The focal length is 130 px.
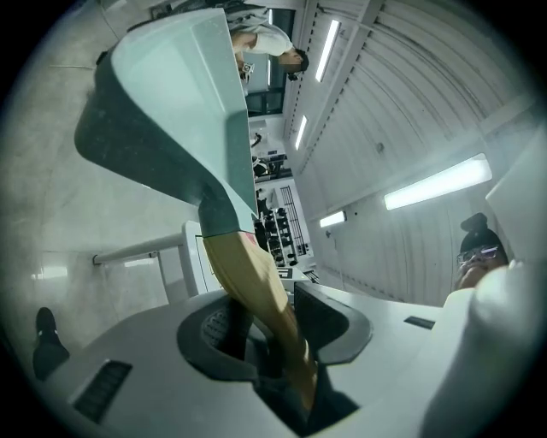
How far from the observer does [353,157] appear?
2108 millimetres

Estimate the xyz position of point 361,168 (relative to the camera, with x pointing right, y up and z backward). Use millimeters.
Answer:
(1597, 916, -2002)

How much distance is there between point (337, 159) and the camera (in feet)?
8.543

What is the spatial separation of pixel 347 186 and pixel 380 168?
95.6 cm

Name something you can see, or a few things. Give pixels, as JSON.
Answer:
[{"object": "handle", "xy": [253, 291]}]

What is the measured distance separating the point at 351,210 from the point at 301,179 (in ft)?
6.778

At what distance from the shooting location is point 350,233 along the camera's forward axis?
275.3cm

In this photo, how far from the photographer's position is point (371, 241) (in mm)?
2115

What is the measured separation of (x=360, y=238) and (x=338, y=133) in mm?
2292

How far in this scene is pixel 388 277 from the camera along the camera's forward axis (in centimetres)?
172.4

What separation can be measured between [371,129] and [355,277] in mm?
3223

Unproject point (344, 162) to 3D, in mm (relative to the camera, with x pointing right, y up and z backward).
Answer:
(1503, 1204, -2389)

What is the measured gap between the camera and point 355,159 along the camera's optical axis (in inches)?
81.85

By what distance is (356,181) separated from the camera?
2.210 meters

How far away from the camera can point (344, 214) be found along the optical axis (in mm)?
2360
